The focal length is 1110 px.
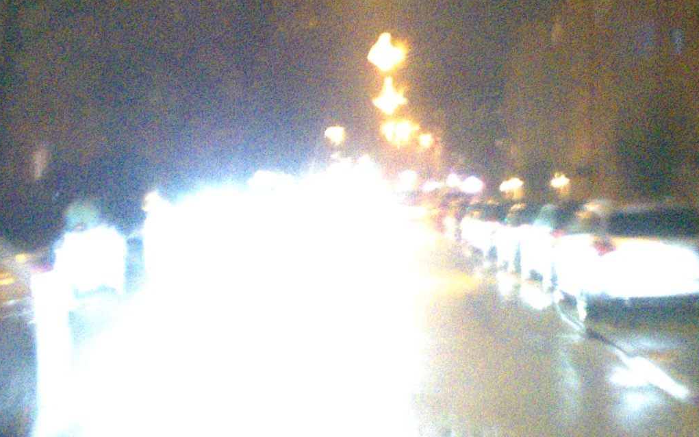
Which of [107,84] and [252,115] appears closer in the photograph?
[107,84]

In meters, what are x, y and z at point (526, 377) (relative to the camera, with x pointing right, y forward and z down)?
(1.54, 9.56, 1.32)

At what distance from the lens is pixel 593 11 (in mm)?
62785

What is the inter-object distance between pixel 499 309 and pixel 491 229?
564 inches

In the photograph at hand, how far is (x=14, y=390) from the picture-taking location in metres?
6.24

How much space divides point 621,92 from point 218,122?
758 inches

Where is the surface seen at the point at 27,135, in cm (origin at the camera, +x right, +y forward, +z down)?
(-1567, 5552, -387)

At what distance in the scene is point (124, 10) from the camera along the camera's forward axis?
96.7 feet

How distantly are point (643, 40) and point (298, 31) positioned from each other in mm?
27736

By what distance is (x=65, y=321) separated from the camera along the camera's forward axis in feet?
23.2

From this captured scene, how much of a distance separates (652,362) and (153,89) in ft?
96.4

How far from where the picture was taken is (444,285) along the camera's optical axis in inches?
784

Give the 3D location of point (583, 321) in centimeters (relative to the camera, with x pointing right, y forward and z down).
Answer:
(288, 1347, 121)

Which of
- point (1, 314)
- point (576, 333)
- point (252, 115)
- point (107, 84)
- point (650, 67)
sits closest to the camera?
point (1, 314)

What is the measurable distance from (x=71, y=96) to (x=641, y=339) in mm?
54022

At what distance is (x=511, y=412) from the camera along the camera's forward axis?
7.99 metres

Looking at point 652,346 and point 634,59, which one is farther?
point 634,59

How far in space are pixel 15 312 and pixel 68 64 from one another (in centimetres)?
5883

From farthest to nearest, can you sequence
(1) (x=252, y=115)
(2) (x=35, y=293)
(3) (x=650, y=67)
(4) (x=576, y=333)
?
(1) (x=252, y=115) > (3) (x=650, y=67) > (4) (x=576, y=333) > (2) (x=35, y=293)

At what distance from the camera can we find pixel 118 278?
1937cm

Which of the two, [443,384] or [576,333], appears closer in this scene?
[443,384]

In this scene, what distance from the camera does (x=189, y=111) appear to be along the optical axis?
52.1m

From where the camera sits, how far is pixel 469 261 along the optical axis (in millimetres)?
29872
